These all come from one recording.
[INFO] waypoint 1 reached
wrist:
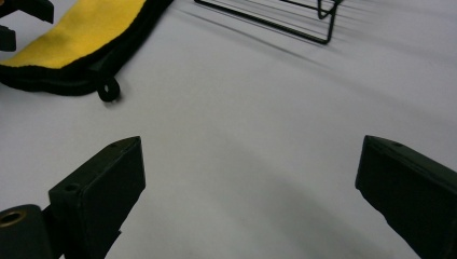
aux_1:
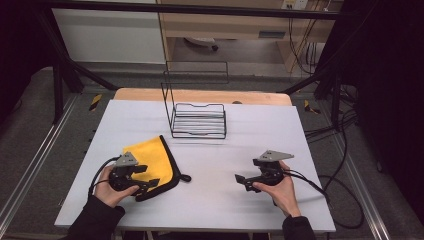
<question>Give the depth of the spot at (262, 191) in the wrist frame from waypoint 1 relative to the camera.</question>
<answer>~15.0cm.</answer>
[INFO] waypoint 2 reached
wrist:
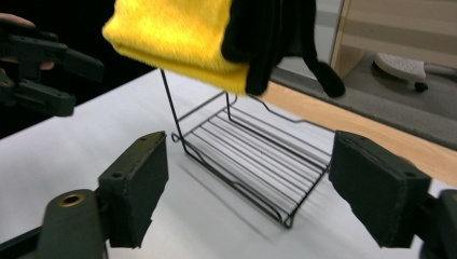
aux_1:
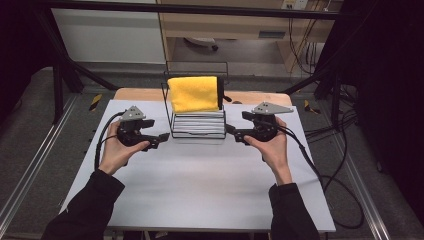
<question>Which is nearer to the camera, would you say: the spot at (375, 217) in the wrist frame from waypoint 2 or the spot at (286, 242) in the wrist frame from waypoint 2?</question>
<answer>The spot at (375, 217) in the wrist frame from waypoint 2.</answer>
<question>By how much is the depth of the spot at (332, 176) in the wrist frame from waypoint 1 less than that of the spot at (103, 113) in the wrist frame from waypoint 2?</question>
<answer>33.9cm.</answer>
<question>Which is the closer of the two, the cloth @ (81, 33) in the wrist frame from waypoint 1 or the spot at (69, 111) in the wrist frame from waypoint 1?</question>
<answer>The spot at (69, 111) in the wrist frame from waypoint 1.</answer>
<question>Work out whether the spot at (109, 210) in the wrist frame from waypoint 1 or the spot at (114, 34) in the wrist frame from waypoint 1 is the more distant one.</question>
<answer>The spot at (114, 34) in the wrist frame from waypoint 1.</answer>
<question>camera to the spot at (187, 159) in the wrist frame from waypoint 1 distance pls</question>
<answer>~17.3cm.</answer>
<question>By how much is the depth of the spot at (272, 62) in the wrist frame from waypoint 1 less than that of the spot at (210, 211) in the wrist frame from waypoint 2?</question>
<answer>7.9cm.</answer>
